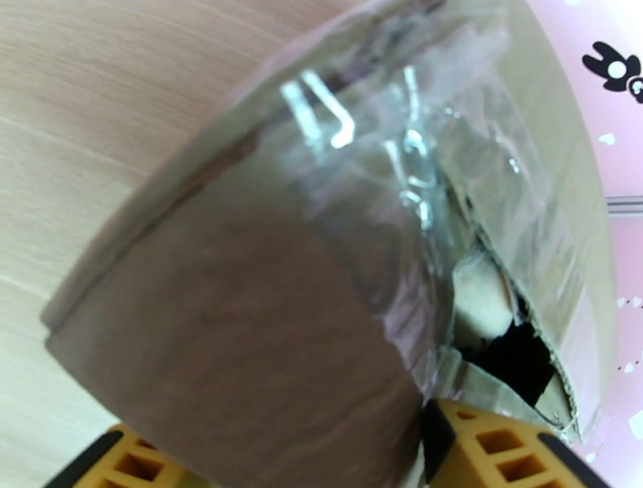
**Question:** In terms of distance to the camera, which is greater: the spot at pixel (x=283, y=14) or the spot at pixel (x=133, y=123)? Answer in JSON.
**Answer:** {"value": "spot at pixel (x=283, y=14)"}

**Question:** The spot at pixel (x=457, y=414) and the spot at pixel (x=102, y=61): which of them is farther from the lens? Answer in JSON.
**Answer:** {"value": "spot at pixel (x=102, y=61)"}

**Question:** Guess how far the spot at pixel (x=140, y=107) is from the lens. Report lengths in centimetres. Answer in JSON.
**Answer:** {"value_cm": 17.0}

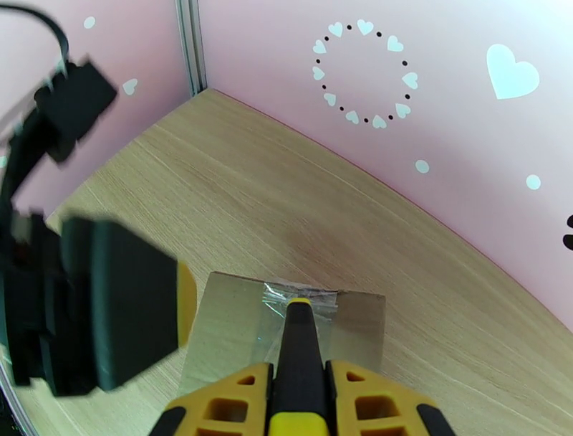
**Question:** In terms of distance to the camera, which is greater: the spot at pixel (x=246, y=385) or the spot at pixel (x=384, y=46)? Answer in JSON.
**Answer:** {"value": "spot at pixel (x=384, y=46)"}

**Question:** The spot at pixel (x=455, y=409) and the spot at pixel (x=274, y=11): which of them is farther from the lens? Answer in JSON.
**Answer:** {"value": "spot at pixel (x=274, y=11)"}

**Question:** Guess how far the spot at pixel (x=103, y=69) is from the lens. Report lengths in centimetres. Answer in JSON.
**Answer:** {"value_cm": 40.1}

